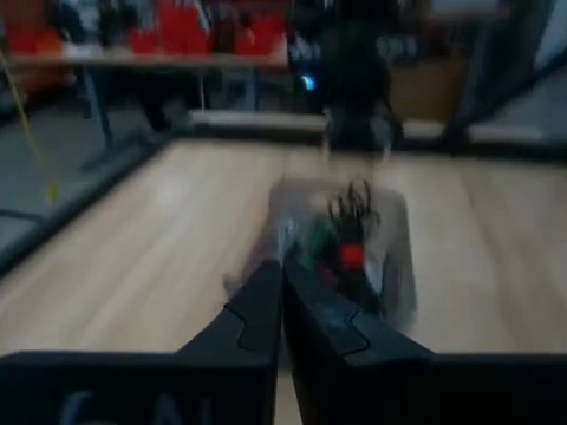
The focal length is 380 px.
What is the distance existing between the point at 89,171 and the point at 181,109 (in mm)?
1113

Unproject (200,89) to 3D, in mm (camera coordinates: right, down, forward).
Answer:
(-663, -976, 2990)

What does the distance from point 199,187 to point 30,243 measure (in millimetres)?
250

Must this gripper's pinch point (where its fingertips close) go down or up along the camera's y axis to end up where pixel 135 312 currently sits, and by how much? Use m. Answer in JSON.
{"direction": "down", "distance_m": 0.079}

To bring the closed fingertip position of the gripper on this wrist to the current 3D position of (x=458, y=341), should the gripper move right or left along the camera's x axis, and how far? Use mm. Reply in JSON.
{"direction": "right", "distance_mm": 152}

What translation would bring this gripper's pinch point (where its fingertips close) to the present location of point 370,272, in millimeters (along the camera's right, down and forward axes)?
(79, 35, 253)

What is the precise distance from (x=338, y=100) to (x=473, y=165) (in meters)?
0.255

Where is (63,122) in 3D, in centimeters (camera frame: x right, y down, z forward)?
(-229.3, -94.1, 379.5)

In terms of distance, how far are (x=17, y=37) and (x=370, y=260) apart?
10.205 feet

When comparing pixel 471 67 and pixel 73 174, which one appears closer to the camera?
pixel 471 67

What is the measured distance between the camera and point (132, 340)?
13.37 inches

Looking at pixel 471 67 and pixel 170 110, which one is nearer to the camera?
pixel 471 67

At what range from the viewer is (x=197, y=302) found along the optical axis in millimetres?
383

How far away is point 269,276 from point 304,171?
0.566m

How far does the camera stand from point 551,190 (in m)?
0.593

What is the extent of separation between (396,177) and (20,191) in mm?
2707

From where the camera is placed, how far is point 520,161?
2.256 feet

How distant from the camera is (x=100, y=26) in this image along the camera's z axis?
273.8cm

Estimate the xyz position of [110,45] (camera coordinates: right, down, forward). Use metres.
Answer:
(-1.267, -1.224, 2.701)

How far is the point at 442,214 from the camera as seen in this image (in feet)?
1.751

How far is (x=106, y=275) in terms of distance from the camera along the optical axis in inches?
16.35

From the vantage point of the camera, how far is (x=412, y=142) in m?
0.718

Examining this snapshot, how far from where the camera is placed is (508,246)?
18.58 inches

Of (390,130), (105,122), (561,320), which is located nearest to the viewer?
(561,320)

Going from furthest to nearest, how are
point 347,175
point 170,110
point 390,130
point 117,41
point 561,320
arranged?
point 170,110
point 117,41
point 390,130
point 347,175
point 561,320

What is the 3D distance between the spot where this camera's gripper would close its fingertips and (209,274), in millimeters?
325

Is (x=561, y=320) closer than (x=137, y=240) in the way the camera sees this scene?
Yes
